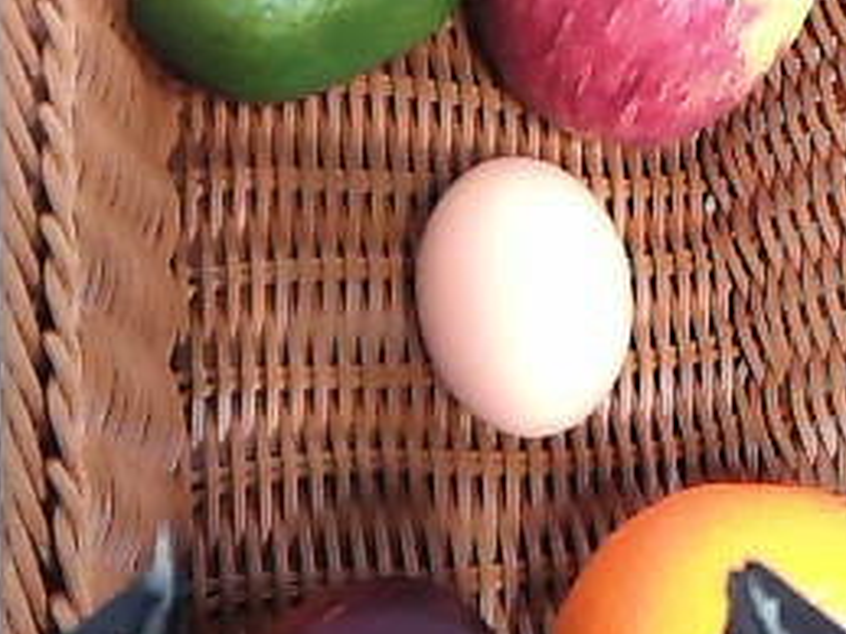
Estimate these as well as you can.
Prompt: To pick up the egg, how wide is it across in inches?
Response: around 1.7 inches

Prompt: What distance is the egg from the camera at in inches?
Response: around 11.5 inches

